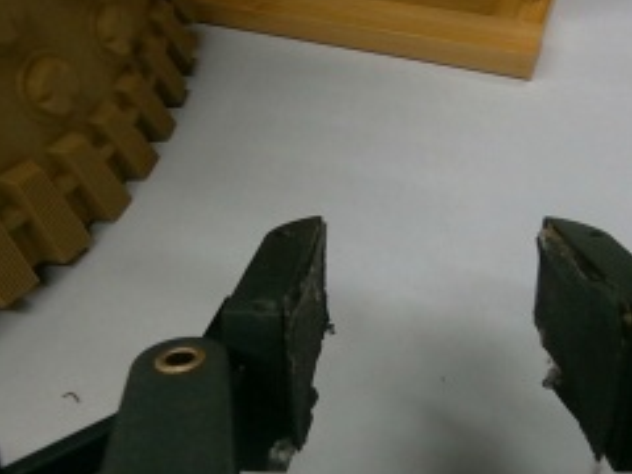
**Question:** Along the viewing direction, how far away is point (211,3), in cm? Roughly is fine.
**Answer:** 23 cm

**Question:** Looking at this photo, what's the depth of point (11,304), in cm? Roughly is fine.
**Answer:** 16 cm

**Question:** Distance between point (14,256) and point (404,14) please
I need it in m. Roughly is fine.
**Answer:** 0.15 m

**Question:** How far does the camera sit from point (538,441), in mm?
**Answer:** 119 mm

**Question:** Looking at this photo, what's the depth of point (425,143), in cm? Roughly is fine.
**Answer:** 18 cm

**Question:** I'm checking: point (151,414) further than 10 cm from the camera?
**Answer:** no

